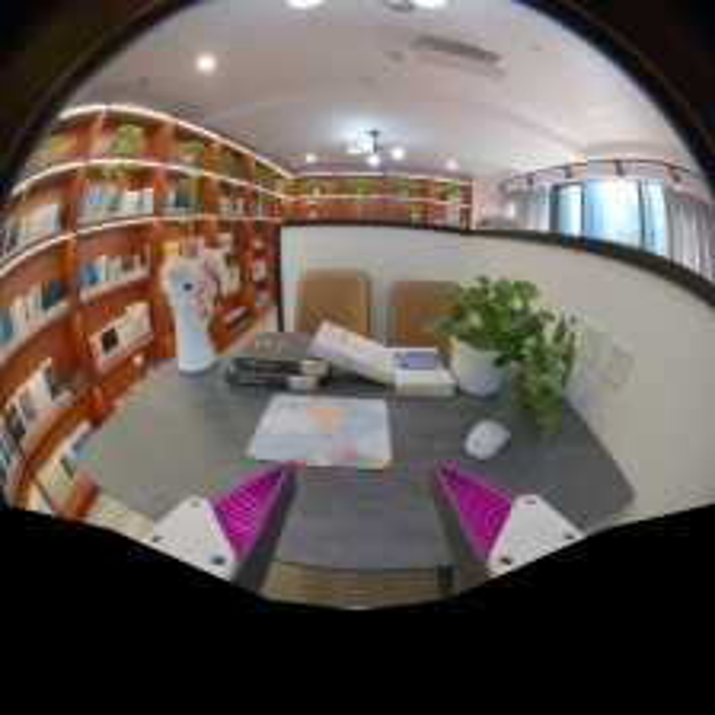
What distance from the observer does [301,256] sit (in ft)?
5.142

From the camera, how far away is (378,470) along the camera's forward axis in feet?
1.407

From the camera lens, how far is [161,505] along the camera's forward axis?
0.305 metres

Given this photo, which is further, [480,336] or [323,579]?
[323,579]

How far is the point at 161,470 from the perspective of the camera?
0.372 metres

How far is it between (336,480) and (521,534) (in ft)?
1.234

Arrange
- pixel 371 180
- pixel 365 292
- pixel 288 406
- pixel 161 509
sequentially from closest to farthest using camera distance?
pixel 161 509 < pixel 288 406 < pixel 365 292 < pixel 371 180

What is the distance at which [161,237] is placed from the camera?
58.31 inches

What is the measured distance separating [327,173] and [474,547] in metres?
5.174

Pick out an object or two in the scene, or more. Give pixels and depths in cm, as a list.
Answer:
- grey table (193, 448): 43.9 cm
- plant (512, 333): 49.8 cm
- mouse (486, 438): 44.4 cm

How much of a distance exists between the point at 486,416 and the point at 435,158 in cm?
411.5

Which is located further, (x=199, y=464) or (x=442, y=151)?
(x=442, y=151)

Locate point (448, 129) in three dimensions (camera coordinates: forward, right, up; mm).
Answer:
(2035, 940, 2366)

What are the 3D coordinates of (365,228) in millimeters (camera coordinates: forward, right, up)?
(1478, 42, 733)

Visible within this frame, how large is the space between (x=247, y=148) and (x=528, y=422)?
3726 mm

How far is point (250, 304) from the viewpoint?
11.029 feet

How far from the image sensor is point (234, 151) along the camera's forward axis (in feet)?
7.425

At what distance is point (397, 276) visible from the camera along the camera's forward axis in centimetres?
157.5
